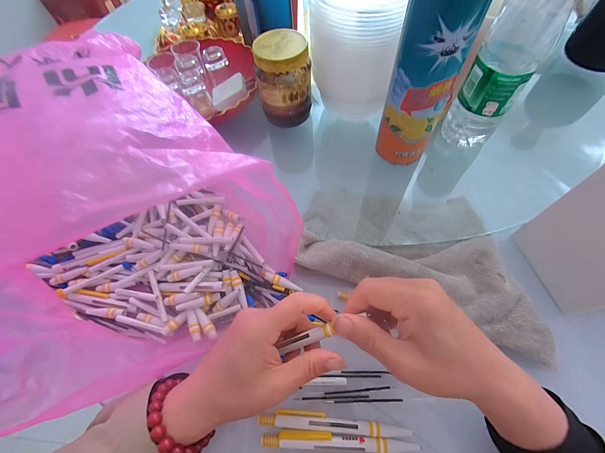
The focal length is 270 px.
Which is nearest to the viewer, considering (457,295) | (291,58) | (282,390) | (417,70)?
(282,390)

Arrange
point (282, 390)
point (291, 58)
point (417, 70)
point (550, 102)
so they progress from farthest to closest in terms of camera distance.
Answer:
point (550, 102) > point (291, 58) > point (417, 70) > point (282, 390)

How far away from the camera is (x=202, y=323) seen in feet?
0.948

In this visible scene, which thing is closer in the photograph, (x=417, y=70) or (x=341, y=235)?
(x=417, y=70)

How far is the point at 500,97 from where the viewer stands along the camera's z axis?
303mm

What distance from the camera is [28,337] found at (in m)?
0.241

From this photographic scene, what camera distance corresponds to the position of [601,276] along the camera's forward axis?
24.9 cm

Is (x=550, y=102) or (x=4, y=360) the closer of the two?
(x=4, y=360)

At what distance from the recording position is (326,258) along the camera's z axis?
0.294 metres

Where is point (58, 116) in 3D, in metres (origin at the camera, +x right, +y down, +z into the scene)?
(-0.168, -0.076, 0.188)

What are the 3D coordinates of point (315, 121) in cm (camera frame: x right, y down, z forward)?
(2.3, -18.1, 46.7)

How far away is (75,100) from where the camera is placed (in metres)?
0.207

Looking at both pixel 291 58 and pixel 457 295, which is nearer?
pixel 457 295

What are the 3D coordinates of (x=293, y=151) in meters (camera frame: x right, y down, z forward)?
(-0.016, -0.138, 0.500)

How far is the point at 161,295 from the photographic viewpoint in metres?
0.311

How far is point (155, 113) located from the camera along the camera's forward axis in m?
0.228

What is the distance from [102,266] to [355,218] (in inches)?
12.51

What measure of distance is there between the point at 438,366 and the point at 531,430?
71mm

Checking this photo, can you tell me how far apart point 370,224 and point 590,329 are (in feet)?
0.806

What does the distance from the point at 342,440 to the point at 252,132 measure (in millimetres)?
414

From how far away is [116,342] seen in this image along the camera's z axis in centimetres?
26.5

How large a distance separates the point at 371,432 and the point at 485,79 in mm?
374

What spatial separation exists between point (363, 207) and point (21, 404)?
36.9 centimetres
